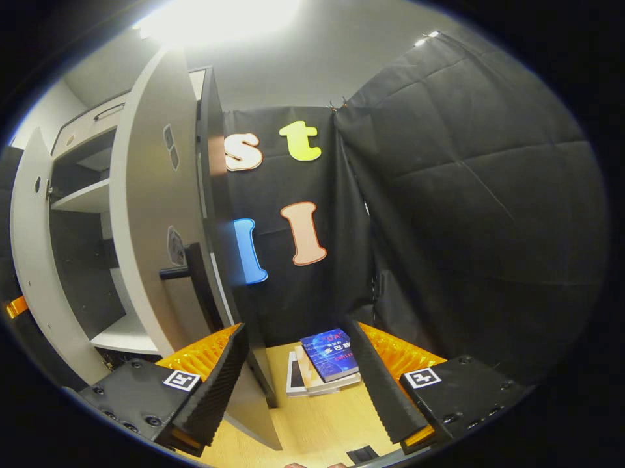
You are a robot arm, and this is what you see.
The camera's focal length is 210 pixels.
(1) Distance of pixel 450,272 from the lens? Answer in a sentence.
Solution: Pixel 450,272 appears at a camera distance of 59.0 centimeters.
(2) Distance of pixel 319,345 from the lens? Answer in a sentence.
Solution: Pixel 319,345 appears at a camera distance of 61.5 centimeters.
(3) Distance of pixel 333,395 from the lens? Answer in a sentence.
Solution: Pixel 333,395 appears at a camera distance of 46.4 centimeters.
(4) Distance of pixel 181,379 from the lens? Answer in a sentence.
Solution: Pixel 181,379 appears at a camera distance of 5.5 centimeters.
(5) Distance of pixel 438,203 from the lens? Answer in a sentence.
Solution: Pixel 438,203 appears at a camera distance of 58.8 centimeters.
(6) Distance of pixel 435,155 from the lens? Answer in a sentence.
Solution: Pixel 435,155 appears at a camera distance of 54.4 centimeters.
